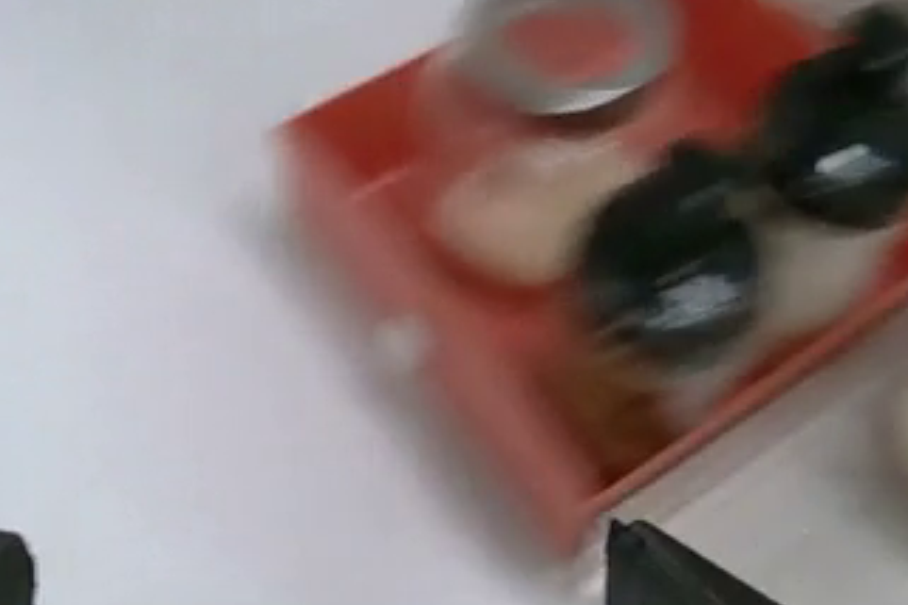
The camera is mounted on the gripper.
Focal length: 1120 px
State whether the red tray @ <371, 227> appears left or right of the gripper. right
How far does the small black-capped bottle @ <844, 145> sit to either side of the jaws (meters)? 0.150 right
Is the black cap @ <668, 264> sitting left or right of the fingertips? right
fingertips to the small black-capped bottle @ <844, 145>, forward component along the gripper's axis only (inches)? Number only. 7.4
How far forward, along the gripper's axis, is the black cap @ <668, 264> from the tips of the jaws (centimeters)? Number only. 14.8
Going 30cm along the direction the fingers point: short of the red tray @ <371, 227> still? No
